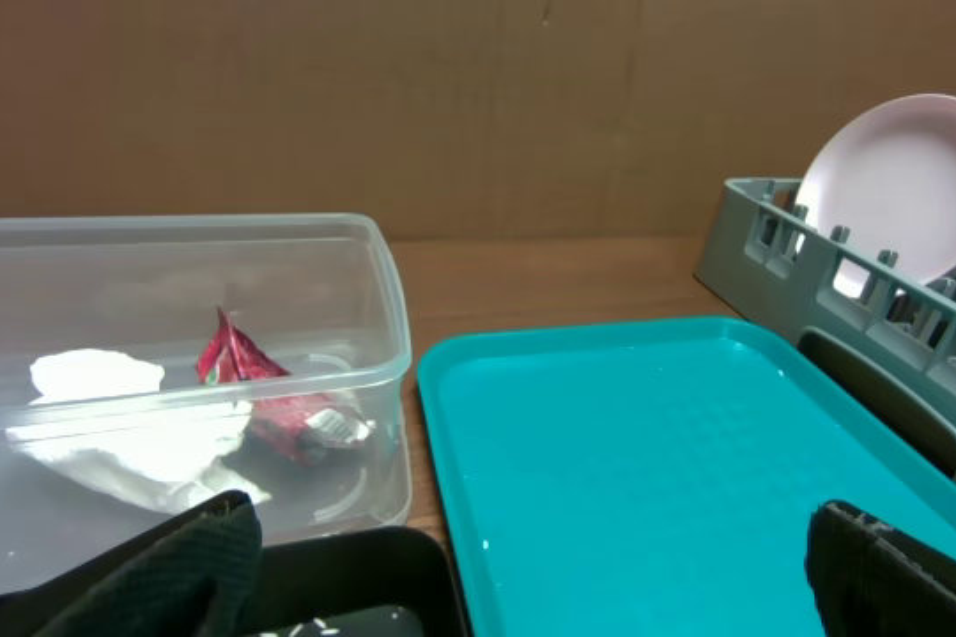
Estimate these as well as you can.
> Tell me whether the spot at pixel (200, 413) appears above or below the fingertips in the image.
above
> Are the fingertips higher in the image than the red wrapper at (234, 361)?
no
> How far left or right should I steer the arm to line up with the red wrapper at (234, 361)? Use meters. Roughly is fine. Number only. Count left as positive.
0.18
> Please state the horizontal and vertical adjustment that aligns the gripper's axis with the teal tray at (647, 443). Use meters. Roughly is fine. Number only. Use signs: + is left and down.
(-0.07, 0.16)
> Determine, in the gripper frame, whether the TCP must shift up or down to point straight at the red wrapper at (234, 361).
down
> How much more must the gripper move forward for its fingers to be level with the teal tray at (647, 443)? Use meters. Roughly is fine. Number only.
0.23
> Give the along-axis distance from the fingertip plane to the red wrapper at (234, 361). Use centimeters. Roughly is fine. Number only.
23
